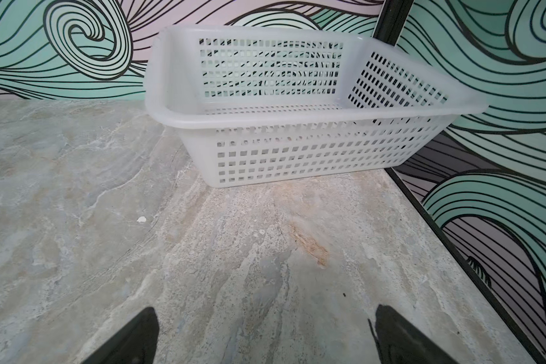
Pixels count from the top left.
### How far should you strafe to line up with the pale perforated basket at x=281, y=103 (cm)?
Best guess: 3.6 centimeters to the right.

### Please report the up or down distance, in the wrist camera image, between the gripper's pointing line and the pale perforated basket at x=281, y=103. In cm, please.
Around 4.1 centimeters up, I think.

### How far must I push the gripper forward so the fingertips line up with the pale perforated basket at x=281, y=103 (cm)?
Looks like 37.5 centimeters.

